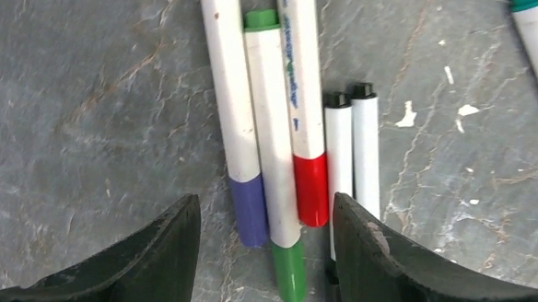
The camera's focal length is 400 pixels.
depth reading for the green cap at pixel (x=290, y=271) - 16.9 centimetres
measured depth of the purple cap at pixel (x=249, y=211) - 15.9 centimetres
the purple cap at pixel (x=249, y=211) width (real) - 1.3 centimetres
distance from the green cap at pixel (x=290, y=271) to the purple cap at pixel (x=249, y=211) - 3.3 centimetres
